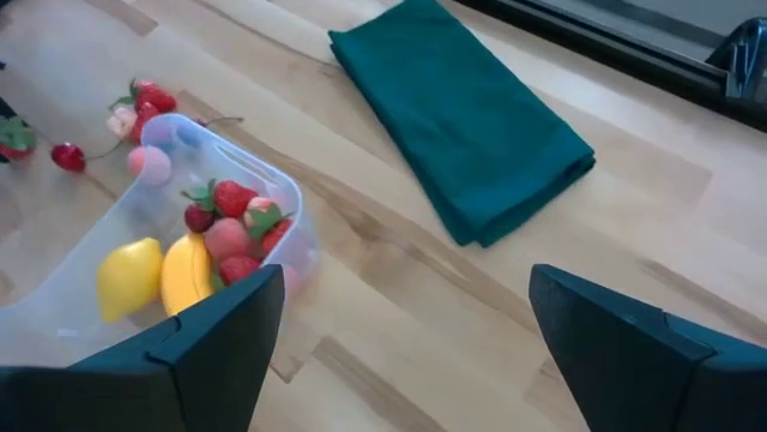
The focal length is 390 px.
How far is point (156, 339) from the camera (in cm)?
6.4
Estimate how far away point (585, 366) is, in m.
0.085
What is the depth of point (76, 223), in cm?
33.9
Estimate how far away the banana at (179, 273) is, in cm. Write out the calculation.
Actual size ≈ 3.4 cm
Edge pixels: (161, 275), (211, 272)
Apparent size = sqrt((211 - 161)^2 + (275 - 272)^2) = 50 px
Depth = focal length * actual size / apparent size = 390 * 3.4 / 50 = 26.5 cm
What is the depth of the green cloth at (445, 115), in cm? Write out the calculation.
Actual size ≈ 11.8 cm
Edge pixels: (398, 146), (511, 72)
Apparent size = sqrt((511 - 398)^2 + (146 - 72)^2) = 135 px
Depth = focal length * actual size / apparent size = 390 * 11.8 / 135 = 34.1 cm
